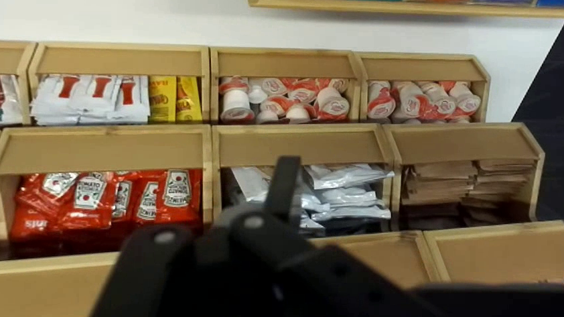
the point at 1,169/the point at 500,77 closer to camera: The point at 1,169
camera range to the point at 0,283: 34.0 cm
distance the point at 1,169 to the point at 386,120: 36.8 cm
